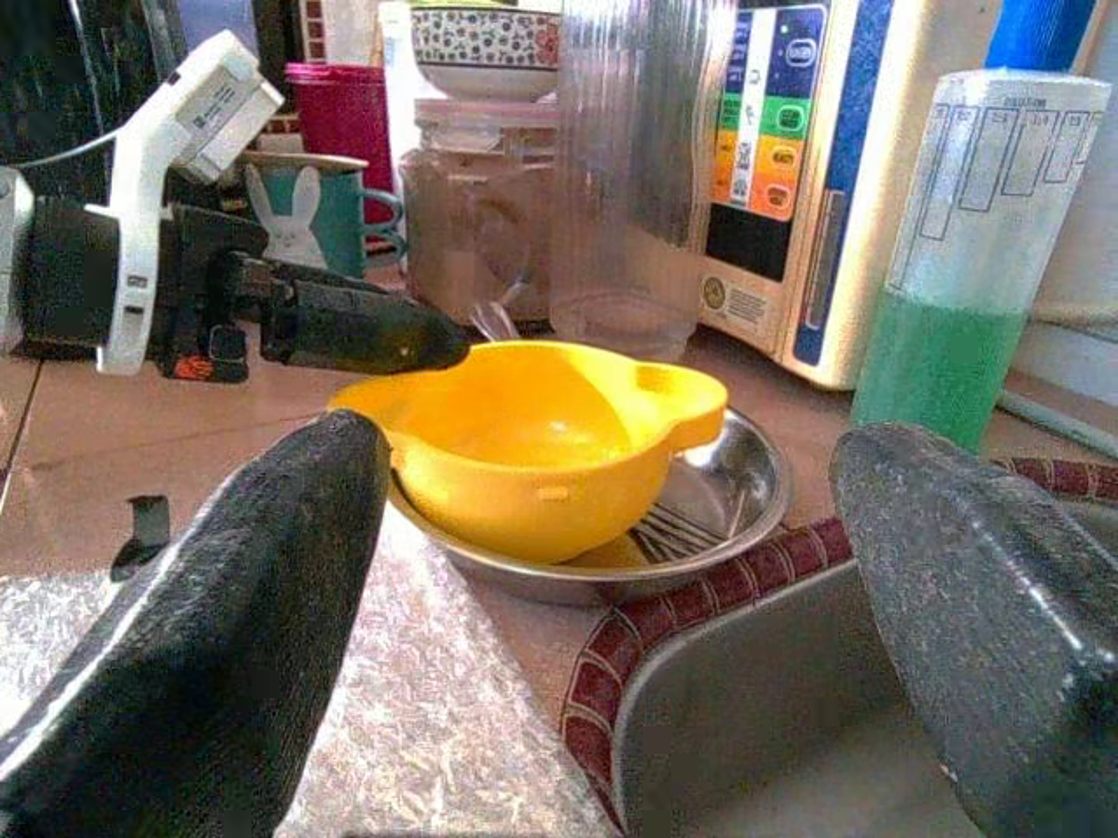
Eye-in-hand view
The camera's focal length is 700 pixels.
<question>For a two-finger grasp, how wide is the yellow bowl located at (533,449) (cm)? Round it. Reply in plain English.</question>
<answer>To fit around the yellow bowl located at (533,449), the fingers should spread 12 cm.</answer>
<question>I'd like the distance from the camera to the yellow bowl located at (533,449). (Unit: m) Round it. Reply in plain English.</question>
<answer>The estimated depth of the yellow bowl located at (533,449) from the camera is 0.30 m.</answer>
